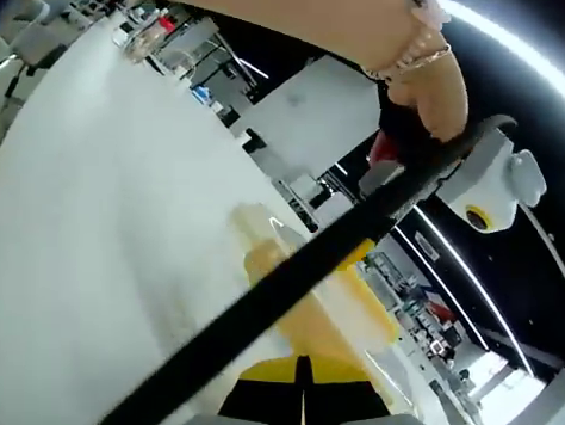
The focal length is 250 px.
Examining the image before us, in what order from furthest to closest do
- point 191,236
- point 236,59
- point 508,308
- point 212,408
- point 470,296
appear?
point 236,59 > point 470,296 > point 508,308 > point 191,236 > point 212,408

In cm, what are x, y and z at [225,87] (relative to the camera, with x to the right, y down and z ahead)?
(-114.2, -248.5, 446.6)

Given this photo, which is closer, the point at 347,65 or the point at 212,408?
the point at 212,408

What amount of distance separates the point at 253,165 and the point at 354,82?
8.620 ft

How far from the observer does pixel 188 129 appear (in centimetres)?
63.4

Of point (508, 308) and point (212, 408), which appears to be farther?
point (508, 308)

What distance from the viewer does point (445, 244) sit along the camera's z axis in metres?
3.93

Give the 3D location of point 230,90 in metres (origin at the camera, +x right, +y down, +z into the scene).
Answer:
(-1.024, -2.380, 4.395)

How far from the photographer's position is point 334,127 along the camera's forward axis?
327.0 cm

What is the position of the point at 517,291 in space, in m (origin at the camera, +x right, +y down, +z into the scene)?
(3.801, 1.132, 2.569)

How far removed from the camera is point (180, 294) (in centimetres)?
17.4

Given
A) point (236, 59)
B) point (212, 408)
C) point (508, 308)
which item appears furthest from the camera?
point (236, 59)

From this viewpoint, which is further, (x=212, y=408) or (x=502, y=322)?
(x=502, y=322)

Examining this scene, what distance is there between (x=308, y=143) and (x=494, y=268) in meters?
3.63

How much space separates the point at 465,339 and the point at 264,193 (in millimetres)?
5300

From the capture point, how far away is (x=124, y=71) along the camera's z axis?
48.3 cm

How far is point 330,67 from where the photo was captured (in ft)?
10.99

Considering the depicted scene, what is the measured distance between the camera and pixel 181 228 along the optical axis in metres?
0.25

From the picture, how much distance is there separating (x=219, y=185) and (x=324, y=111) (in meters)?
3.01

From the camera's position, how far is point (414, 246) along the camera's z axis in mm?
4545

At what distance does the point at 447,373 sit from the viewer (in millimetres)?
2858

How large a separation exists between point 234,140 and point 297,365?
1511 millimetres

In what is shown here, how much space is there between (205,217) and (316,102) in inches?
131.35
